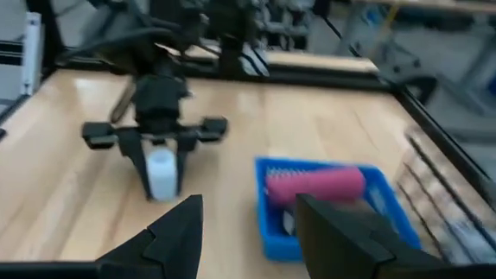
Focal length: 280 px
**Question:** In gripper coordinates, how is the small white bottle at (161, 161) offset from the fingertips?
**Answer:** 85 millimeters left, then 66 millimeters down, then 216 millimeters forward

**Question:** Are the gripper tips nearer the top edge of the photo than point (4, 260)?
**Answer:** Yes

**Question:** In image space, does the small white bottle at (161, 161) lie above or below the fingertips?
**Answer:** Above

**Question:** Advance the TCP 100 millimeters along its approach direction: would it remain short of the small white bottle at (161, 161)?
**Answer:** Yes

